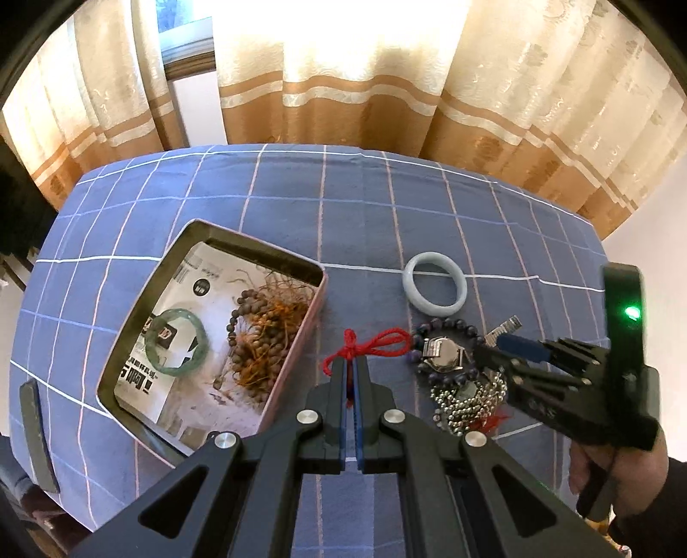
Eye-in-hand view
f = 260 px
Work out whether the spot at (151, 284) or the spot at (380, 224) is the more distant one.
spot at (380, 224)

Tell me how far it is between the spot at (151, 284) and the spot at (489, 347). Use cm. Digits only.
30.2

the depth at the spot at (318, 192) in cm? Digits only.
30.3

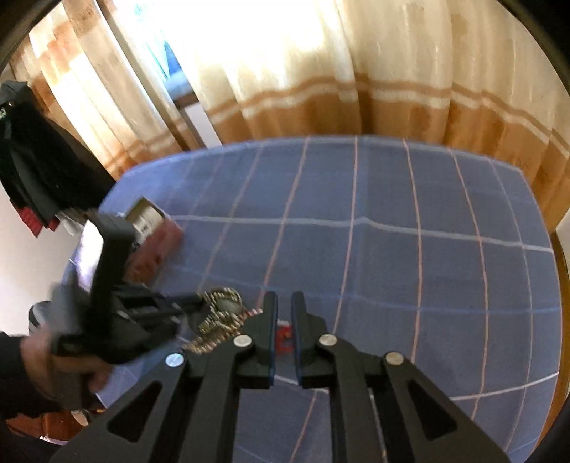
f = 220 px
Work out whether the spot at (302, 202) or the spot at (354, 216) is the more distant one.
spot at (302, 202)

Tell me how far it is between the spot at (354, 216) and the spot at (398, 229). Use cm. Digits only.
5.8

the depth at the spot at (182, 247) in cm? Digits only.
32.2

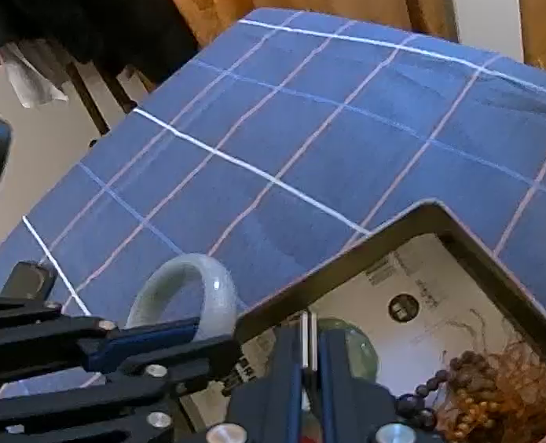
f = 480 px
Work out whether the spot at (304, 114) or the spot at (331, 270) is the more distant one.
spot at (304, 114)

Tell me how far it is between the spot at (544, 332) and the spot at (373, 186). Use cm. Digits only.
17.0

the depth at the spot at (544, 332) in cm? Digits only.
20.8

